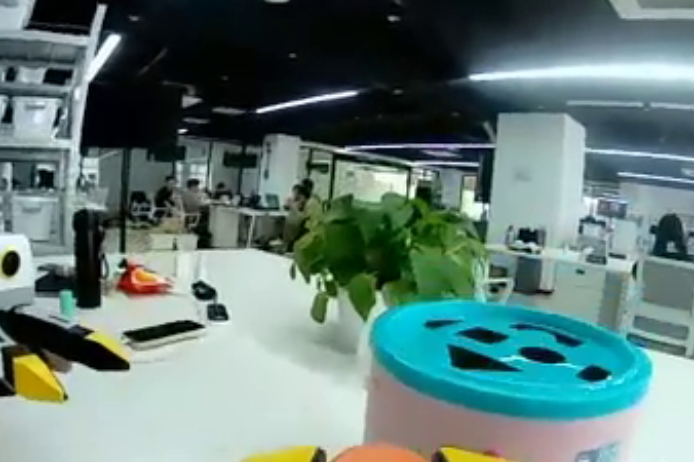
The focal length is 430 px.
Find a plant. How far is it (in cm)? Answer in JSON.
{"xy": [403, 249], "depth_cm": 72.0}
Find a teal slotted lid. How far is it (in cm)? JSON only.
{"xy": [526, 362], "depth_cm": 25.6}
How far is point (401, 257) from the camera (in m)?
0.719
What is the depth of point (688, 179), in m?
4.767
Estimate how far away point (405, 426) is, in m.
0.234
